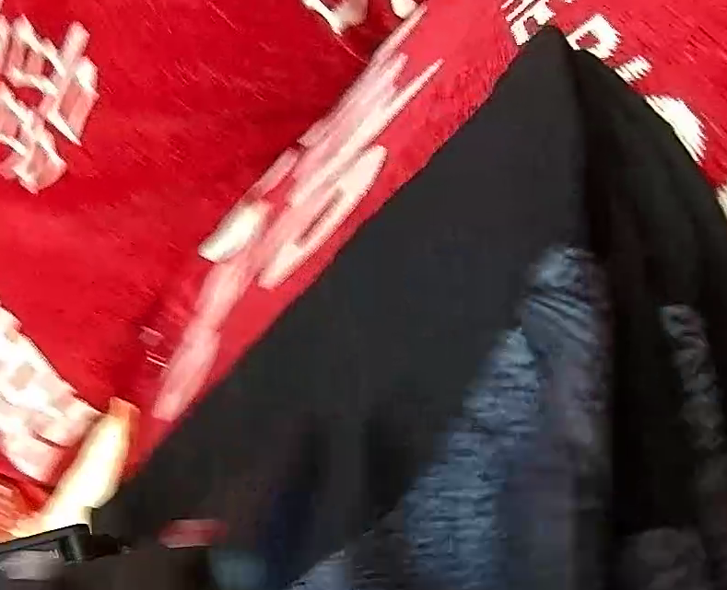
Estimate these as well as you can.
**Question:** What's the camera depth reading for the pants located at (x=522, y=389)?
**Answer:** It's roughly 3.7 in from the lens.

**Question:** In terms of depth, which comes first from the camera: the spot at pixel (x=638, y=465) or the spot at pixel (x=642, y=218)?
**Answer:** the spot at pixel (x=638, y=465)

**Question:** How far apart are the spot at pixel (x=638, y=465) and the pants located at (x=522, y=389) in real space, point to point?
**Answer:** It comes to 0.9 in.

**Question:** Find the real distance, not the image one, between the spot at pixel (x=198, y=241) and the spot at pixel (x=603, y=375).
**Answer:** approx 27.5 in

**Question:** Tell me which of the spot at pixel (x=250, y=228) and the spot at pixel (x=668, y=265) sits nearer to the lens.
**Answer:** Looks like the spot at pixel (x=668, y=265).

